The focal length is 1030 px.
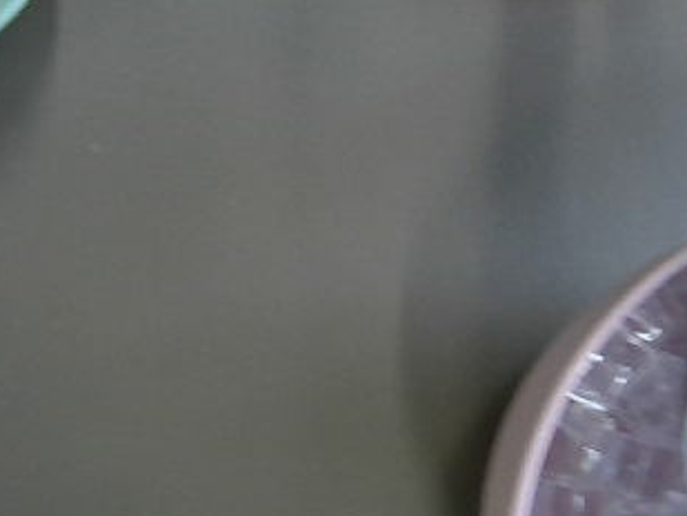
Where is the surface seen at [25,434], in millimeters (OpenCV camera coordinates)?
(-106, 59, 335)

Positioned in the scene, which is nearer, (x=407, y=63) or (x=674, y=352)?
(x=674, y=352)

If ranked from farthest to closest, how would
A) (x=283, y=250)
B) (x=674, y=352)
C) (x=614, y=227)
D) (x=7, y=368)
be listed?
(x=614, y=227), (x=283, y=250), (x=7, y=368), (x=674, y=352)

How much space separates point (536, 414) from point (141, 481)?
14.0 centimetres

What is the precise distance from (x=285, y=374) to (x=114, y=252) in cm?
7.2

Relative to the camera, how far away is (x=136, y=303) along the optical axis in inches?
13.54

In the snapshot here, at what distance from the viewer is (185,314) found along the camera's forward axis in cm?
34.8

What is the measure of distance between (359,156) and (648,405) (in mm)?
126

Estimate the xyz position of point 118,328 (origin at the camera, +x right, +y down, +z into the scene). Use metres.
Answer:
(-0.076, 0.024, 0.342)

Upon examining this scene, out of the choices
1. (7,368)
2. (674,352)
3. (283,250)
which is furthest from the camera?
(283,250)

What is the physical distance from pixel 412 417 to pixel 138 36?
16.2cm

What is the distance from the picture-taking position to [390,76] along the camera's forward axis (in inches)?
14.39

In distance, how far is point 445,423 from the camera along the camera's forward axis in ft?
1.205

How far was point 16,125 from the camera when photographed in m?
0.336

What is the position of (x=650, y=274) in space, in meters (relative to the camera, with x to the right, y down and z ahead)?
(0.080, 0.005, 0.277)

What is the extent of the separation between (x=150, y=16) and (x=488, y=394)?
17.7cm

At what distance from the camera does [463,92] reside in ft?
1.218

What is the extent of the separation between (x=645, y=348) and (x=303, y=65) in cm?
14.7

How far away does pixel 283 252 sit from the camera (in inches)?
14.00

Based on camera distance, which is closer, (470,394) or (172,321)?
(172,321)

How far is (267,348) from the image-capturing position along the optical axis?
1.161ft

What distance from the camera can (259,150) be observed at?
35.4 centimetres
